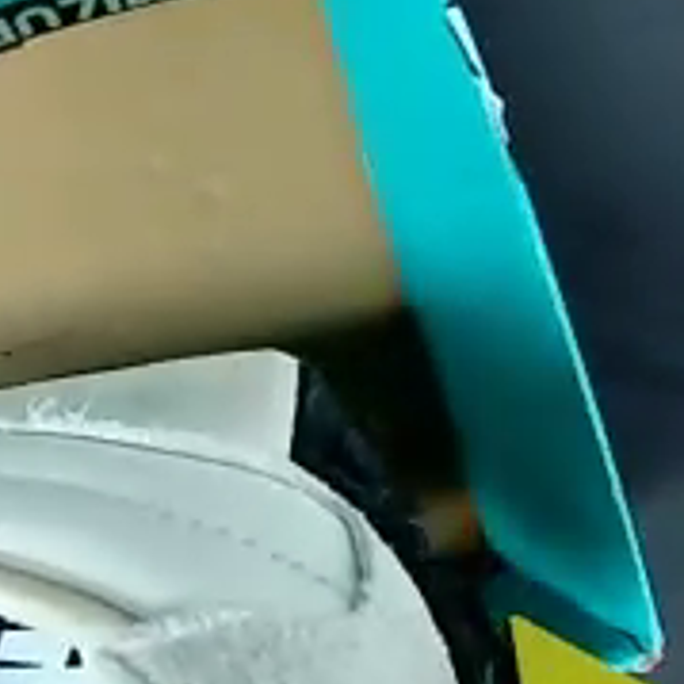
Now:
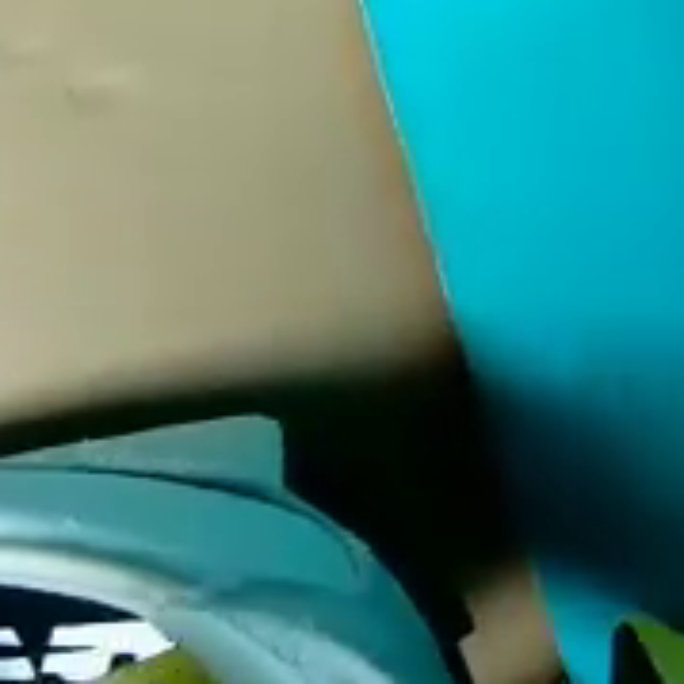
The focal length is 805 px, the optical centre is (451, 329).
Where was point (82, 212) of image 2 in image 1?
[195, 262]
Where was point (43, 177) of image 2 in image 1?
[172, 242]
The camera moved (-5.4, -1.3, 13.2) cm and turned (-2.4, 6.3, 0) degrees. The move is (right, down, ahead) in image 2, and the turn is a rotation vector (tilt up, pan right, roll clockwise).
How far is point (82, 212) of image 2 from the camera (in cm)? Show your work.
Match in image 1: (195, 262)
Lens distortion: too large to triangulate
Depth ≈ 17.1 cm
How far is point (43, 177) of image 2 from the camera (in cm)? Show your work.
Match in image 1: (172, 242)
Lens distortion: too large to triangulate
Depth ≈ 16.8 cm
